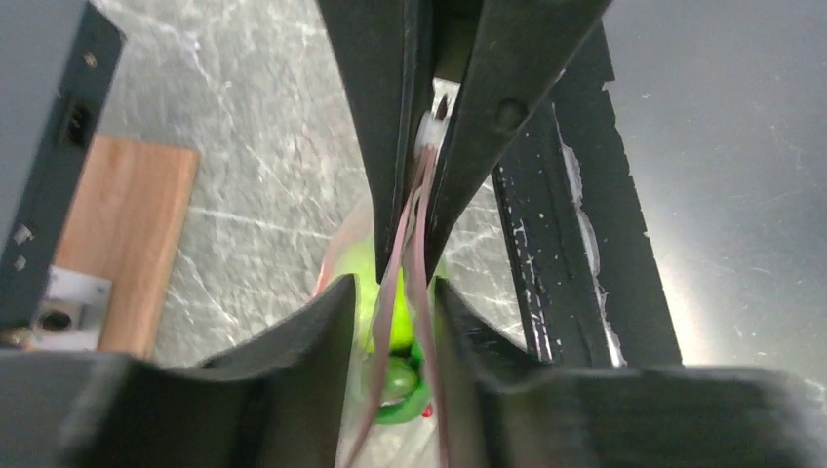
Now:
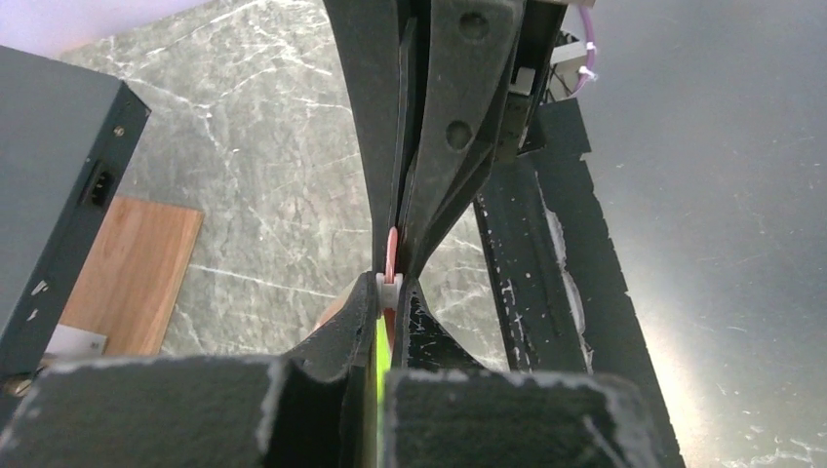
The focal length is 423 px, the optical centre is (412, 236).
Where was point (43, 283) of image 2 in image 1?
[27, 231]
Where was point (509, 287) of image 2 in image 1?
[521, 227]
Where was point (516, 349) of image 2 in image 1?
[527, 291]
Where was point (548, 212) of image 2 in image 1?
[565, 147]
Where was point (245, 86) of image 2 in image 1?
[234, 11]
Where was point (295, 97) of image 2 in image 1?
[289, 24]
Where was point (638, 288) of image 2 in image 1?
[657, 228]
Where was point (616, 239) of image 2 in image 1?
[637, 176]
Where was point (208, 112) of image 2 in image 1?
[196, 42]
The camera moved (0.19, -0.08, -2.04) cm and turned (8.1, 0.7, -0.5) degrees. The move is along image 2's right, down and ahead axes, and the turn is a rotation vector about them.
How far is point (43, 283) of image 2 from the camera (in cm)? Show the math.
Same point in image 1: (27, 231)
Lens distortion: small
Corrected for the turn = (27, 231) rotated by (-8.1, -0.7, 0.5) degrees = (14, 288)
Parallax in x = 14 - 43 = -29 px
Pixels from centre = 14 - 412 = -398 px
Depth = (focal length * move right - pixels from centre * move ahead) / parallax = (423 * 0.19 - (-398) * (-2.04)) / (-29) = (80.37 - 811.92) / (-29) = -731.55 / (-29) = 25.2 cm
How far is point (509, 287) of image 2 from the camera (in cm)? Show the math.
Same point in image 1: (521, 227)
Lens distortion: small
Corrected for the turn = (521, 227) rotated by (-8.1, -0.7, 0.5) degrees = (516, 288)
Parallax in x = 516 - 509 = 7 px, too small to triangulate
Estimated depth ≈ 42.3 cm
